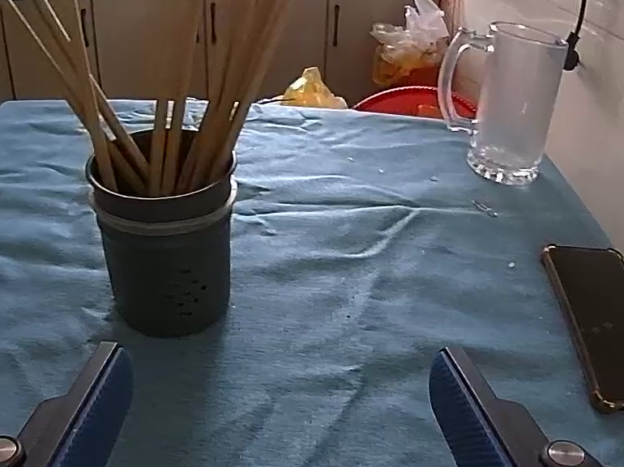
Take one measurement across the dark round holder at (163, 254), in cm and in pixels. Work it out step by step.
Actual size ≈ 7.1 cm
Edges: (103, 247), (230, 245)
Size in the image = √((230 - 103)² + (247 - 245)²) = 127 px
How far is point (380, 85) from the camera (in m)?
1.270
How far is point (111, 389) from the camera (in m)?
0.099
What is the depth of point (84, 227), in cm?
37.6
